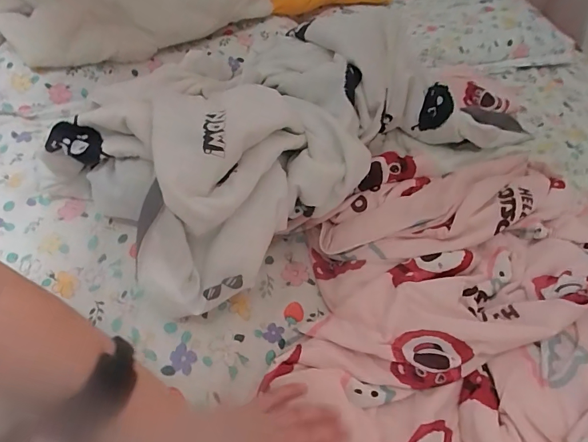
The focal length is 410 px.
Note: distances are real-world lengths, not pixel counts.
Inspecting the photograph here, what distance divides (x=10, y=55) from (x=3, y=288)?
2.256 feet

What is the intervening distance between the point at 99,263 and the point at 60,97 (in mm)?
387

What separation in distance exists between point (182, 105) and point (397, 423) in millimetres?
466

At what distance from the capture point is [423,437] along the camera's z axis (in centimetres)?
43.9

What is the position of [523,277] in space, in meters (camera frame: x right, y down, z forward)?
(0.302, 0.074, 0.560)

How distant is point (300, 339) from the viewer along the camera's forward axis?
1.665 feet

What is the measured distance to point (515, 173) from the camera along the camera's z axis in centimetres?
64.2

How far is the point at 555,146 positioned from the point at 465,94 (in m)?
0.20

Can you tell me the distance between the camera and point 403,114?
63.3 cm

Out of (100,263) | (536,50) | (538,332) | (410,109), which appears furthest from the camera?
(536,50)

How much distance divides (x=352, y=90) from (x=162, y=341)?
40.9 centimetres

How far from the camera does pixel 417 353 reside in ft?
1.56

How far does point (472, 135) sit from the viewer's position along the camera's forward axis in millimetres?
665

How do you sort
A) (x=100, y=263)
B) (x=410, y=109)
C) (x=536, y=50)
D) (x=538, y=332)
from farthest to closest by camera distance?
(x=536, y=50)
(x=410, y=109)
(x=100, y=263)
(x=538, y=332)

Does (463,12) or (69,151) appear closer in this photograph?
(69,151)

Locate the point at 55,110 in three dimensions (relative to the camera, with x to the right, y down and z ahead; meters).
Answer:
(-0.458, -0.211, 0.742)

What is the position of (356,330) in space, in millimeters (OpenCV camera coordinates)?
(73, 130, 497)

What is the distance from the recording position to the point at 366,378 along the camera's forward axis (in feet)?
1.57

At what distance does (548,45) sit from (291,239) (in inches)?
32.23

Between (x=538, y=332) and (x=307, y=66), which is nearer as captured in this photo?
(x=538, y=332)

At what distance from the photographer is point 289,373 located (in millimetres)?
469

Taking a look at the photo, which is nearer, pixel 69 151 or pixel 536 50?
pixel 69 151

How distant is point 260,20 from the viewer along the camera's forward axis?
88.1cm
